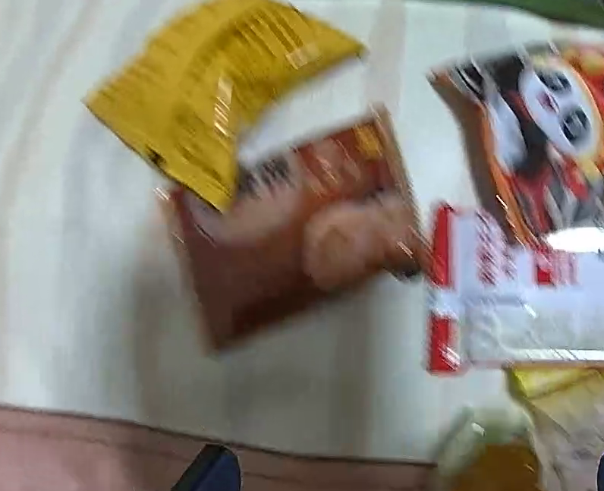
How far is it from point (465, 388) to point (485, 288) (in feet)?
0.13

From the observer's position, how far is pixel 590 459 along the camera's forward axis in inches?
5.05

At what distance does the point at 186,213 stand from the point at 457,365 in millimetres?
115

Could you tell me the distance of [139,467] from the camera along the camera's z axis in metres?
0.17

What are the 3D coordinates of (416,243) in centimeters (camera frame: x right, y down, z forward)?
(4.0, -0.1, 15.9)

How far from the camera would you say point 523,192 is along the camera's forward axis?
0.14 meters

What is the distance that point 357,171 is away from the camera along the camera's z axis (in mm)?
165

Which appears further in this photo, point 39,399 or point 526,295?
point 39,399

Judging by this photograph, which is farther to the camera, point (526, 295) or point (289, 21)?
point (289, 21)

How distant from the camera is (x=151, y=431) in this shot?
0.563ft

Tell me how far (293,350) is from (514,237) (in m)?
0.09

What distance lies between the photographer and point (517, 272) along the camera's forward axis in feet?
0.46

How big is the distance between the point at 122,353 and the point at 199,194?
2.75 inches

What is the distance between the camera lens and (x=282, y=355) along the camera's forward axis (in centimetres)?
16.5

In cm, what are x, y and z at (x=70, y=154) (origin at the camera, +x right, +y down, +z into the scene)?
(-10.7, -4.4, 19.1)

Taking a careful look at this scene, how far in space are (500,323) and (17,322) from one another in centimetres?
20.3

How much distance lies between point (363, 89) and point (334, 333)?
9.2 cm

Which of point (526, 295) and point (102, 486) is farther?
point (102, 486)

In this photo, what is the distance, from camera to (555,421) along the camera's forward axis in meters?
0.14

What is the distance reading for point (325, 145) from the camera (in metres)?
0.17

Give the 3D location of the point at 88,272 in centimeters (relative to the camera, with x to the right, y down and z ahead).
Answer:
(-9.1, 0.8, 18.3)
